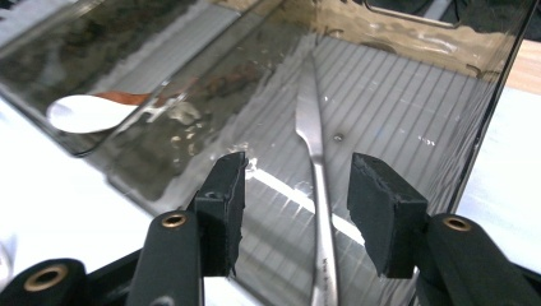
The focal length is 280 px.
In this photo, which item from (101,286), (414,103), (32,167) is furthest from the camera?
(32,167)

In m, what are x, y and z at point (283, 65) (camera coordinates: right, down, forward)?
(0.012, -0.081, 0.257)

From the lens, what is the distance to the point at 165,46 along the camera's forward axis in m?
0.329

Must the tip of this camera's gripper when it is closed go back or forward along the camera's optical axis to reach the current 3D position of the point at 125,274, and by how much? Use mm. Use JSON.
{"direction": "back", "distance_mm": 49}

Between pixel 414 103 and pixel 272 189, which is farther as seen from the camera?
pixel 414 103

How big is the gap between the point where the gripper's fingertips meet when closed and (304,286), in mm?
99

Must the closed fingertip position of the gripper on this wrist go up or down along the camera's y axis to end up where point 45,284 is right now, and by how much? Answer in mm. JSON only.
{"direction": "down", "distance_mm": 18}

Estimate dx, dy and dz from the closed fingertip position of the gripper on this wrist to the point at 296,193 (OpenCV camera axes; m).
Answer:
(0.011, 0.023, 0.093)

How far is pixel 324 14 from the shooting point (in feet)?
0.918

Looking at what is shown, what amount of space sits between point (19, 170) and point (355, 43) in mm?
349

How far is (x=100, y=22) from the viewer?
0.286 metres

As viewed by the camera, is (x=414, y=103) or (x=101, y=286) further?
(x=414, y=103)

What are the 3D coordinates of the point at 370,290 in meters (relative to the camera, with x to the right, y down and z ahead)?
(0.060, 0.082, 0.166)

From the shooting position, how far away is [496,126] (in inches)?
8.31

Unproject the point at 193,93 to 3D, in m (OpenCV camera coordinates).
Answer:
(-0.055, -0.042, 0.197)

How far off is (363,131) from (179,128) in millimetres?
143

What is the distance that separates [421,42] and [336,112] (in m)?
0.105

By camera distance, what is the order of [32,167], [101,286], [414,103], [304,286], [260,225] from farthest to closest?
[32,167] → [414,103] → [260,225] → [304,286] → [101,286]

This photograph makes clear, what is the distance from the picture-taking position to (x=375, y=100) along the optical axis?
24.1 cm

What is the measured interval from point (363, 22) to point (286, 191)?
7.38 inches

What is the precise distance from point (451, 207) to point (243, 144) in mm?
156

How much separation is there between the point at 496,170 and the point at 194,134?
221 mm

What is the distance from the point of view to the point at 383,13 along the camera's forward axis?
0.256m

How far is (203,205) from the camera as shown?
2.80 inches

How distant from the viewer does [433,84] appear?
24.1 cm

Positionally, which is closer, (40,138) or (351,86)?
(351,86)

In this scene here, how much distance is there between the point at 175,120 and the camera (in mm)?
195
